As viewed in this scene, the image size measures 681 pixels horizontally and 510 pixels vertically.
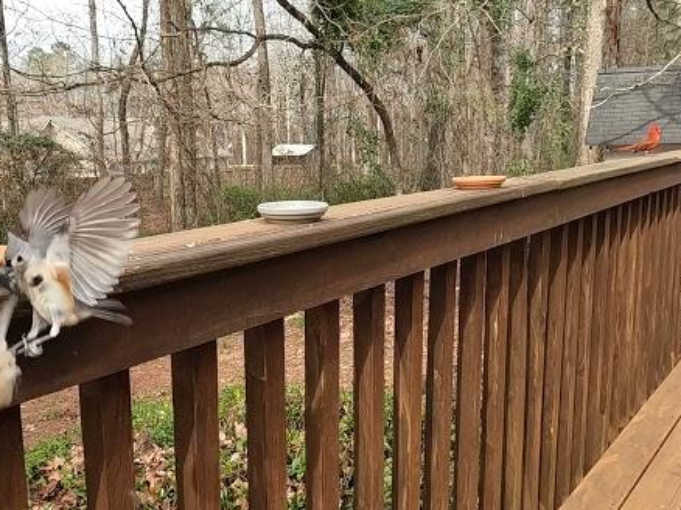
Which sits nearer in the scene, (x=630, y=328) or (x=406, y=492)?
(x=406, y=492)

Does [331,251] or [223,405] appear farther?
[223,405]

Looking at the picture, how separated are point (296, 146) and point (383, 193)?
1558 millimetres

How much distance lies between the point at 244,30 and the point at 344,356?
4.97 metres

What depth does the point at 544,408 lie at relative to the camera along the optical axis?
2094 millimetres

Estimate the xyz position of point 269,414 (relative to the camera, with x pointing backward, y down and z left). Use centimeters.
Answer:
(-112, 24, 10)

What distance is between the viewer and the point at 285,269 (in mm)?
1113

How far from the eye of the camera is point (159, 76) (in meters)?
8.48

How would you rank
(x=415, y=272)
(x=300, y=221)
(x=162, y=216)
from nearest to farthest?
(x=300, y=221), (x=415, y=272), (x=162, y=216)

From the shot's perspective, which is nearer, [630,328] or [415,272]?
[415,272]

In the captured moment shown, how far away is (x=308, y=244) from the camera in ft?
3.62

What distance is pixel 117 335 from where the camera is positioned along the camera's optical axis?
2.78ft

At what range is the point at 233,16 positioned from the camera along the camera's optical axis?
991 centimetres

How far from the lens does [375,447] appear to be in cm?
139

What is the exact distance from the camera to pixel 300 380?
5.32 meters

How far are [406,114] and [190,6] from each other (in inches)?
160

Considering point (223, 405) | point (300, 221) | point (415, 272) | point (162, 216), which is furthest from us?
point (162, 216)

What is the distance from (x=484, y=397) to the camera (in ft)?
5.91

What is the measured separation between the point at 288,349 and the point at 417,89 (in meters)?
6.35

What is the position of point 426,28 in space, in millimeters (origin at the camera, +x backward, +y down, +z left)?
(-11414, -3324, -1258)

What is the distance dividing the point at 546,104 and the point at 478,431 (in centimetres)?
1344

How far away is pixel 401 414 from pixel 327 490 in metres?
0.26

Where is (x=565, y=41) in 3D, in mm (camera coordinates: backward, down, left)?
(-17175, -4661, -4879)
